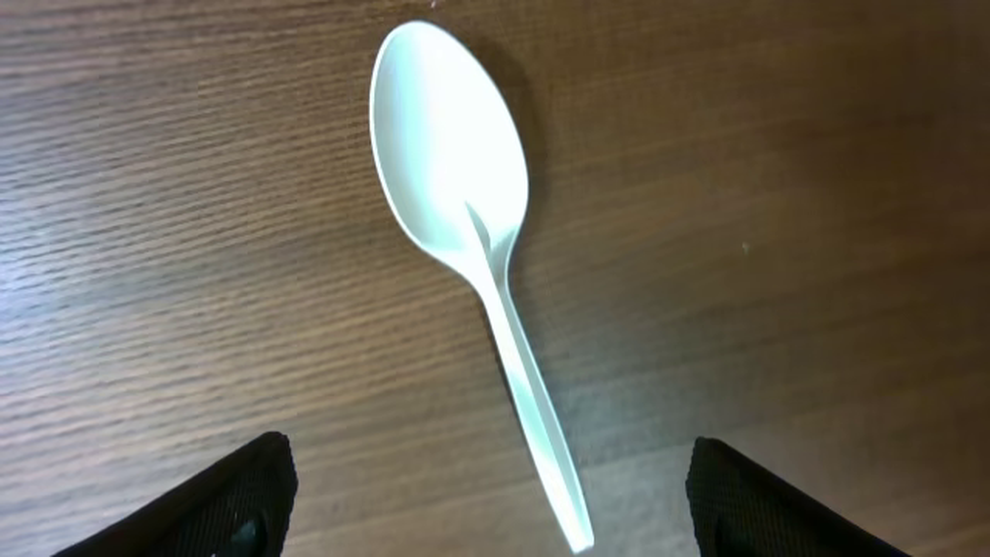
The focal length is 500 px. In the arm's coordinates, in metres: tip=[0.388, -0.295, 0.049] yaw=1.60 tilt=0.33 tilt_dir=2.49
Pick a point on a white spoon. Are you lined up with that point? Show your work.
White spoon: pixel (444, 138)
Spot straight below the gripper: (449, 358)
Gap right in the picture ≈ -0.003 m
Gap up in the picture ≈ 0.063 m
Picture right, in the arm's axes = (cos(yaw), sin(yaw)) = (cos(1.60), sin(1.60)) = (-0.029, 1.000)
Picture up, in the arm's axes = (-sin(yaw), cos(yaw)) = (-1.000, -0.029)
Move = gap right · picture right + gap up · picture up = -0.003 · (-0.029, 1.000) + 0.063 · (-1.000, -0.029) = (-0.063, -0.005) m
Target = tip + move = (0.388, -0.295) + (-0.063, -0.005) = (0.325, -0.300) m
Length of the move = √((-0.063)² + (-0.005)²) = 0.063 m
Lined up (within 0.02 m)? 0.063 ≥ 0.02, so no
